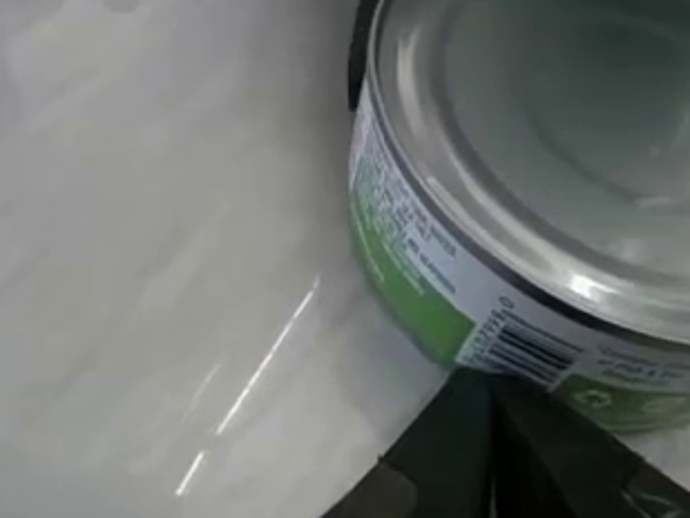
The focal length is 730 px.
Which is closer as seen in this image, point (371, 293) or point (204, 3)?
point (371, 293)

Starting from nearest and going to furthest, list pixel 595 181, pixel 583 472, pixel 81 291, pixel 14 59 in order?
pixel 583 472, pixel 595 181, pixel 81 291, pixel 14 59

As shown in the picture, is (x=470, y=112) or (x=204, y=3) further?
(x=204, y=3)

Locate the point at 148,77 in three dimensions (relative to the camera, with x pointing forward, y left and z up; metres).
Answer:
(0.143, 0.037, 0.035)

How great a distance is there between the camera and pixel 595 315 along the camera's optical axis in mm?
86

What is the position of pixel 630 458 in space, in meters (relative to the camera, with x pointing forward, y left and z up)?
(0.072, -0.030, -0.021)

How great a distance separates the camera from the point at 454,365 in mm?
110

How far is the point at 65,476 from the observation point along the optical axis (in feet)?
0.338

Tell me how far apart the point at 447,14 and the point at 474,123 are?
2.1 centimetres

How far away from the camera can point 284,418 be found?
0.113 m

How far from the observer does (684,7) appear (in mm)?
114

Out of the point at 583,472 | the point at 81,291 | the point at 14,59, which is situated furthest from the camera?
the point at 14,59

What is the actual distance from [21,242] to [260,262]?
0.037m

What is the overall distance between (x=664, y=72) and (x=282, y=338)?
0.242 ft

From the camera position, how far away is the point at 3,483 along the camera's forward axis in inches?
3.99

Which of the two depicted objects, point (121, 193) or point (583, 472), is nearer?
point (583, 472)

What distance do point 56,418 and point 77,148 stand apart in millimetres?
49

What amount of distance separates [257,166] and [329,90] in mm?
25

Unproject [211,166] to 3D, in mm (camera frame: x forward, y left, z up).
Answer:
(135, 24, 17)

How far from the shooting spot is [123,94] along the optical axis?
14.0 centimetres

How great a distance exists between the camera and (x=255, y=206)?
13.2cm

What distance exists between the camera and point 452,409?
88 millimetres
